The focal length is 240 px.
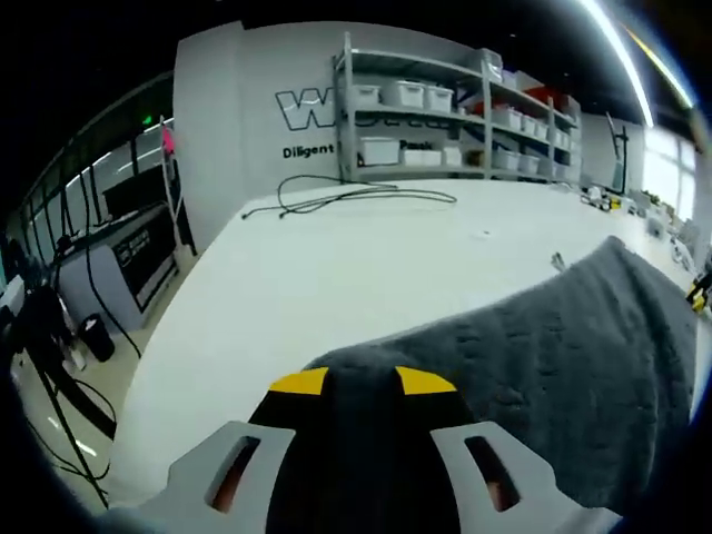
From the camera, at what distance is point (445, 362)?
13.3cm

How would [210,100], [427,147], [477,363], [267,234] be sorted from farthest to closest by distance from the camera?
[427,147] > [210,100] > [267,234] > [477,363]

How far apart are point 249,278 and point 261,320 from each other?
9.1 cm

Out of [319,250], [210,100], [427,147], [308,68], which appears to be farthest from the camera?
[427,147]

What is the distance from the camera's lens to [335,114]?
213.4 centimetres

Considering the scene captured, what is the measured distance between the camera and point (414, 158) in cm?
219.9

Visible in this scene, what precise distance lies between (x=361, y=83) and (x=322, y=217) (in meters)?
2.390

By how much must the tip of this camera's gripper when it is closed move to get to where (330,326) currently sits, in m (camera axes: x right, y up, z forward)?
(-0.021, -0.003, 0.068)

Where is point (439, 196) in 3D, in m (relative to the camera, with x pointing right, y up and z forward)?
(0.225, 0.188, 0.608)

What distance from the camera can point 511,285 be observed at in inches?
8.71

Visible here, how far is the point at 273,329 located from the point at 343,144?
243.0 centimetres

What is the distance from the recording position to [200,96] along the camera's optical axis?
57.76 inches

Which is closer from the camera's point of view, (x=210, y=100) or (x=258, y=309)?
(x=258, y=309)

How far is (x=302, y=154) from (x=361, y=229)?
223.9 centimetres

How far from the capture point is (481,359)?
128 millimetres

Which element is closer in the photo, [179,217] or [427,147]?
[179,217]

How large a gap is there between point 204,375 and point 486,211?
574 mm

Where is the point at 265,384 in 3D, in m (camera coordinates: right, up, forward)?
(-0.066, -0.084, 0.139)

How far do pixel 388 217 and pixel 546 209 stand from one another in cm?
50.4

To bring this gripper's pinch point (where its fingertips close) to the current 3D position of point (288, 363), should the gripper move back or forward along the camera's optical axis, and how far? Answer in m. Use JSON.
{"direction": "forward", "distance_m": 0.032}

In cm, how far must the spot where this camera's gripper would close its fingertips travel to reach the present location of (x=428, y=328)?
7.2

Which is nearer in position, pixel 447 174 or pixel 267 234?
pixel 267 234

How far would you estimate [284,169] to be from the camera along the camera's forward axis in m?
2.264

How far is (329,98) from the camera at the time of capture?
2.038 m

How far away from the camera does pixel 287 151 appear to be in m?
2.191

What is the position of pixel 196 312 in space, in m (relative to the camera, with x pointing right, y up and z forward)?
(-0.181, -0.054, 0.211)

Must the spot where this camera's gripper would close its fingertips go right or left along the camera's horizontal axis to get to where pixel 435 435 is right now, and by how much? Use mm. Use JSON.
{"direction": "right", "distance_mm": 27}
